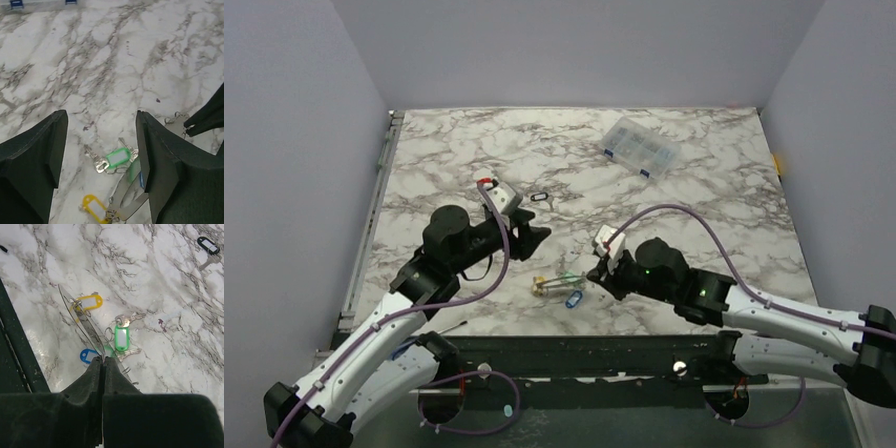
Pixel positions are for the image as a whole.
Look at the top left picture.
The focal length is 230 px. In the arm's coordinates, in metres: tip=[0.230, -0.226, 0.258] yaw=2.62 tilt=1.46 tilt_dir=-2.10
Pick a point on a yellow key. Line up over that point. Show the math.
Yellow key: pixel (91, 203)
Going straight down, the gripper lands at: (89, 185)
Error right in the picture ≈ 0.005 m
Error up in the picture ≈ -0.024 m
Picture right, in the arm's axes = (cos(yaw), sin(yaw)) = (cos(2.62), sin(2.62)) = (-0.867, 0.498)
Picture up, in the arm's axes = (-sin(yaw), cos(yaw)) = (-0.498, -0.867)
Move = error right × picture right + error up × picture up = 0.005 × (-0.867, 0.498) + (-0.024) × (-0.498, -0.867) = (0.008, 0.023) m
Target = tip + move = (0.230, -0.226) + (0.008, 0.023) = (0.238, -0.203) m
Distance to move = √(0.008² + 0.023²) = 0.024 m
Lined up before the move (within 0.02 m)? 0.024 ≥ 0.02, so no
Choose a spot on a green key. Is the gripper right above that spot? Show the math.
Green key: pixel (115, 158)
Going straight down, the gripper lands at: (89, 185)
Error right in the picture ≈ 0.041 m
Error up in the picture ≈ 0.043 m
Picture right, in the arm's axes = (cos(yaw), sin(yaw)) = (cos(2.62), sin(2.62)) = (-0.867, 0.498)
Picture up, in the arm's axes = (-sin(yaw), cos(yaw)) = (-0.498, -0.867)
Move = error right × picture right + error up × picture up = 0.041 × (-0.867, 0.498) + 0.043 × (-0.498, -0.867) = (-0.057, -0.017) m
Target = tip + move = (0.230, -0.226) + (-0.057, -0.017) = (0.173, -0.243) m
Distance to move = √((-0.057)² + (-0.017)²) = 0.059 m
Lined up (within 0.02 m)? 0.059 ≥ 0.02, so no
